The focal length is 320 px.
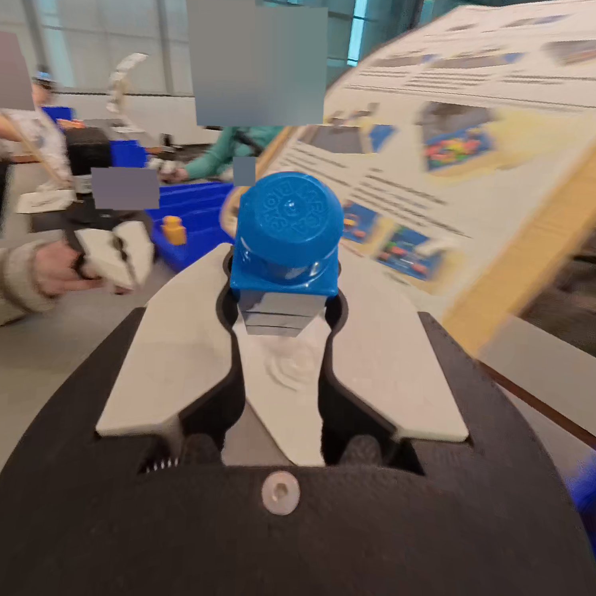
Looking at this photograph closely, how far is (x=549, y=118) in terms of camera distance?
0.227 meters

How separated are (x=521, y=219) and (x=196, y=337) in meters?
0.226

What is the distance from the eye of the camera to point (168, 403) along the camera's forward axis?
2.69 inches

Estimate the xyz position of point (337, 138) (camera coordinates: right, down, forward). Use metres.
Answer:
(0.043, -0.178, 0.341)

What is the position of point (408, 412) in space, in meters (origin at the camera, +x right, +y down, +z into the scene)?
(0.023, 0.023, 0.070)

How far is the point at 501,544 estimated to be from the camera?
0.166 ft

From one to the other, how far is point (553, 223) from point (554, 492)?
0.664 ft

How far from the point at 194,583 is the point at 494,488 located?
0.163ft

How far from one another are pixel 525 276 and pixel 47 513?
0.240 metres

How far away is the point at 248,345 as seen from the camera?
17.69 inches

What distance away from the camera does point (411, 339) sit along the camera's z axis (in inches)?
3.42

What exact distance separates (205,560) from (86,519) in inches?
0.75

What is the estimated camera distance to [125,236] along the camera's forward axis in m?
0.331

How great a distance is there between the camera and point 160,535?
0.048 meters

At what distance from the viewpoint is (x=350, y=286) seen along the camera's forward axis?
0.104m

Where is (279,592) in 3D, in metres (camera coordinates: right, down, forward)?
(-0.003, 0.037, 0.045)

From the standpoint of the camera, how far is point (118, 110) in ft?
6.521
